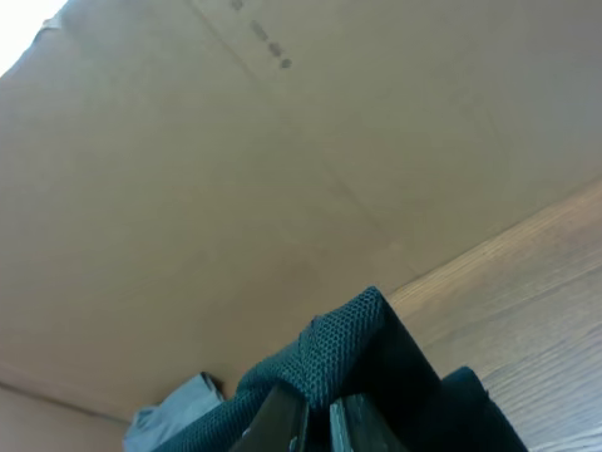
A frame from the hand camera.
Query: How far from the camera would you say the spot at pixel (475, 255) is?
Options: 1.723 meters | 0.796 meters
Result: 0.796 meters
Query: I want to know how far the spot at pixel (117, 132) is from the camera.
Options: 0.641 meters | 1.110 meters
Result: 0.641 meters
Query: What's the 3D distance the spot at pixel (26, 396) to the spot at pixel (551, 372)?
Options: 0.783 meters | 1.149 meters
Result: 1.149 meters
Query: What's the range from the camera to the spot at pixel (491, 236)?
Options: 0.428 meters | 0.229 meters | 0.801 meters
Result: 0.801 meters
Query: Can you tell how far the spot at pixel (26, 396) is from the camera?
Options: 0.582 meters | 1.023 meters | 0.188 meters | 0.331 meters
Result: 1.023 meters
